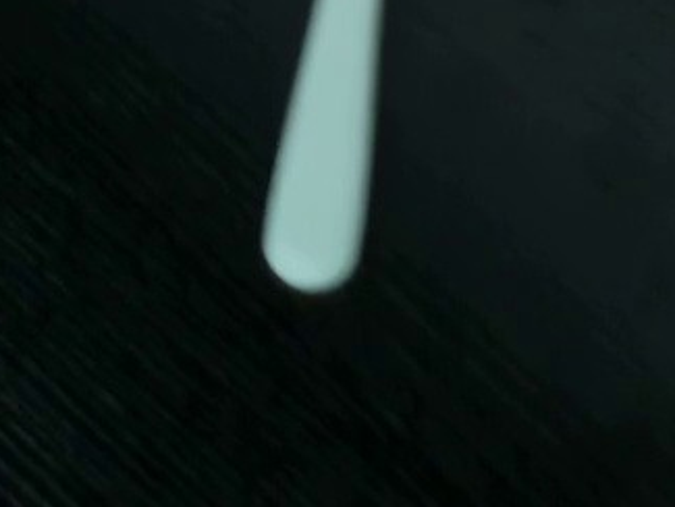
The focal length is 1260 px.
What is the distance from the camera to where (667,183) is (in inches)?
12.43

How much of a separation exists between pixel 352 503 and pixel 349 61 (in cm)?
11.2

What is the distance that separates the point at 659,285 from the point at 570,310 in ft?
0.072

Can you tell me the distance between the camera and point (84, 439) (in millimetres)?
299

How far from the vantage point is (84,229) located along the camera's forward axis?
1.028ft

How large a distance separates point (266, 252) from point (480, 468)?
0.239 ft

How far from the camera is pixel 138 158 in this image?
0.318 metres

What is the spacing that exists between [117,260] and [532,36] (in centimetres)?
12.0

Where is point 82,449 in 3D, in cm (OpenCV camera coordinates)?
(-6.1, 4.7, 29.9)

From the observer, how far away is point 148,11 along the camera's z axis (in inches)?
12.97

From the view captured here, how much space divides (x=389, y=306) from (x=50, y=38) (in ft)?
0.373

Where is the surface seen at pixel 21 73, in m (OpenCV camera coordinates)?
(-0.082, -0.047, 0.325)

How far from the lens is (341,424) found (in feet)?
0.984

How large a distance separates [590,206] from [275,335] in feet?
0.273

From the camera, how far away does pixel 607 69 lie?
0.324m

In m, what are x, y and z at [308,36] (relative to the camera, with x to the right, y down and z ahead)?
(-0.008, -0.056, 0.328)

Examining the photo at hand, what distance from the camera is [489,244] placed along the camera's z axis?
0.312 metres

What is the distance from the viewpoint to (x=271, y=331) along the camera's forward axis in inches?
12.05
